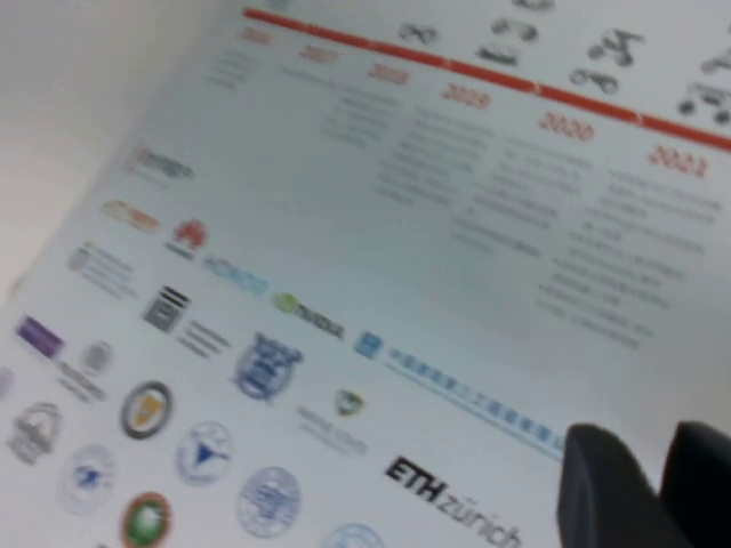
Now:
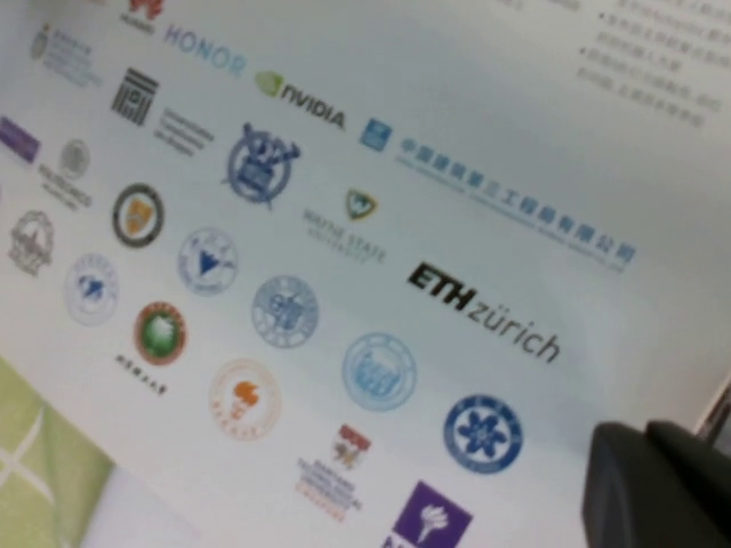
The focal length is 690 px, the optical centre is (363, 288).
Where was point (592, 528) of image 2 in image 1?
on the gripper
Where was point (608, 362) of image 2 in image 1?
out of view
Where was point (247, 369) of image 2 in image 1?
out of view
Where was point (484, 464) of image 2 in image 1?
out of view
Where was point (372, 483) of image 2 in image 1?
out of view
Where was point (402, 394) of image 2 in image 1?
out of view
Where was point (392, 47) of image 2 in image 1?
[412, 288]
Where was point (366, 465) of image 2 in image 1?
out of view
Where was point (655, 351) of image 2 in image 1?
out of view
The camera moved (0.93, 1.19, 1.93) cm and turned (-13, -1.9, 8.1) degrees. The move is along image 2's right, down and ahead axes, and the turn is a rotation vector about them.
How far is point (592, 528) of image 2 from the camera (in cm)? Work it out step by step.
Same point in image 1: it moves with the camera, so can't triangulate
Estimated depth ~ 11.5 cm
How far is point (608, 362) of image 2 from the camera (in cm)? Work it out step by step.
Same point in image 1: out of view, so can't triangulate
Estimated depth ~ 13.9 cm
